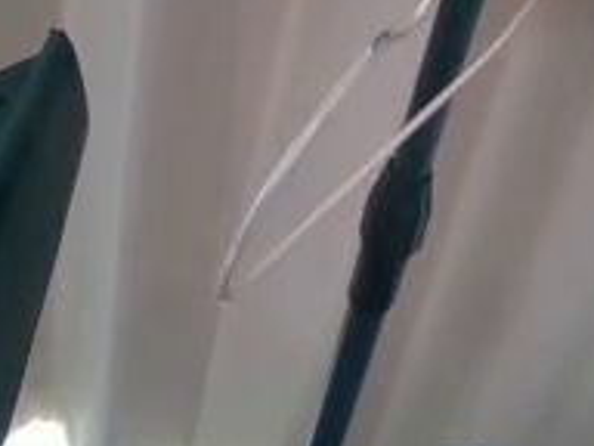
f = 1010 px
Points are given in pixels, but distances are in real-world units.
distance from the point at (530, 243) to the point at (35, 410) is roughly 0.635 meters
Depth-wise, of the point at (97, 199) and the point at (35, 410), the nearer is the point at (97, 199).
Comparing the point at (530, 243) and the point at (75, 401), the more distant object is the point at (75, 401).
The scene depth at the point at (527, 432) is 1.060 meters.
In camera coordinates, the point at (425, 376) has a depth of 1.056 meters.
The distance from the camera to the point at (323, 199) is 0.945 meters.
Taking depth into account, the point at (527, 432) and the point at (425, 376) are 0.124 meters apart.
